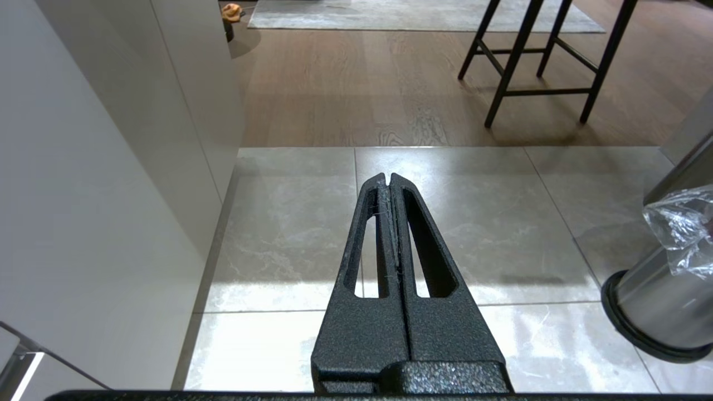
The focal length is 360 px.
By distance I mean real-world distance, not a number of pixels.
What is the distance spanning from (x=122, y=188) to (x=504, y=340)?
2.646 ft

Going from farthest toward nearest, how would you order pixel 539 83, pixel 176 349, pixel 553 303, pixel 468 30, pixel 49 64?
1. pixel 468 30
2. pixel 539 83
3. pixel 553 303
4. pixel 176 349
5. pixel 49 64

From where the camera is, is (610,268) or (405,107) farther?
(405,107)

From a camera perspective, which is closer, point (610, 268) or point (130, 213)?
point (130, 213)

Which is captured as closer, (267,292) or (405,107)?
(267,292)

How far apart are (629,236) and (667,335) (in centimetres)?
33.3

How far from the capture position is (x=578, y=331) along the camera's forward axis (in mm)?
839

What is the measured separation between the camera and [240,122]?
1110 millimetres

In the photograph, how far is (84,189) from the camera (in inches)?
17.34

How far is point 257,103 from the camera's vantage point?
58.51 inches

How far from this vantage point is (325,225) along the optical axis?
1.049m

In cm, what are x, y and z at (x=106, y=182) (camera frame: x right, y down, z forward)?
(-33.3, -3.4, 48.1)

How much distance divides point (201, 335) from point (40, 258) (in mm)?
505

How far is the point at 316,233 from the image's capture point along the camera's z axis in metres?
1.029

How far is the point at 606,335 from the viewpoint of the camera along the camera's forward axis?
83.4cm

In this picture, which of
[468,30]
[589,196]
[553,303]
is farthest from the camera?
[468,30]

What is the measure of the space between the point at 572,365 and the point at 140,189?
0.916 metres

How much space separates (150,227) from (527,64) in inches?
72.84

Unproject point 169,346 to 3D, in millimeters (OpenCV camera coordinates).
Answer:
(-334, 247, 647)

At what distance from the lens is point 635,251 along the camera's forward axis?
0.999 meters

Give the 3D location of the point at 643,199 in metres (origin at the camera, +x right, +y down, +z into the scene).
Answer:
(0.907, -0.029, 1.140)

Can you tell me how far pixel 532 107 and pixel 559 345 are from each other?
1038mm

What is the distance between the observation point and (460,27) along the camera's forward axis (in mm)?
2079
